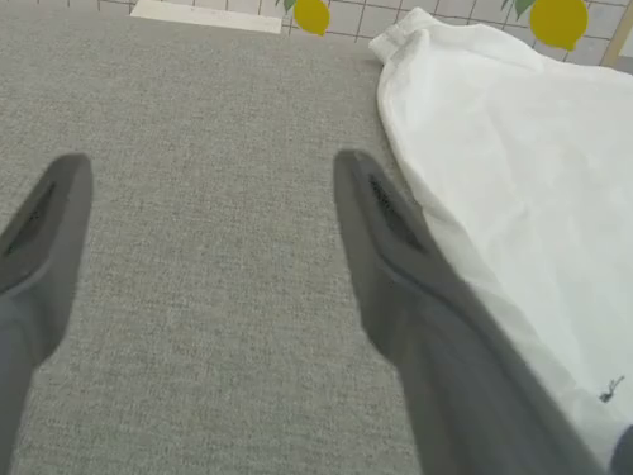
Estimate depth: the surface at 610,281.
approx. 10.7 in
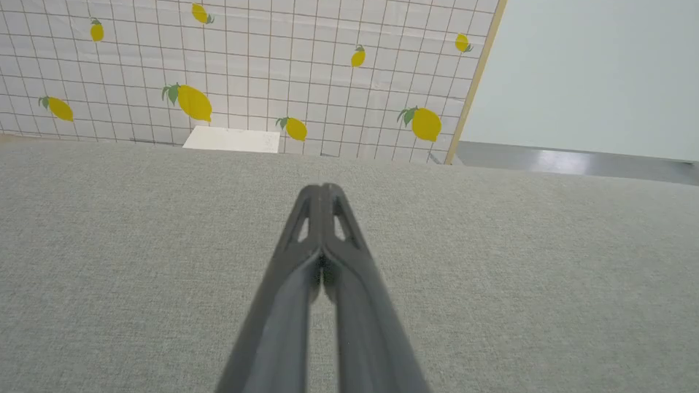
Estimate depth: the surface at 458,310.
approx. 10.4 in
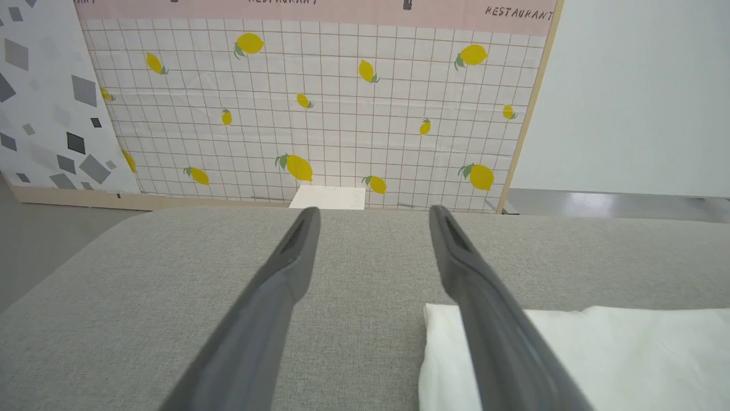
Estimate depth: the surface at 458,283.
approx. 3.9 in
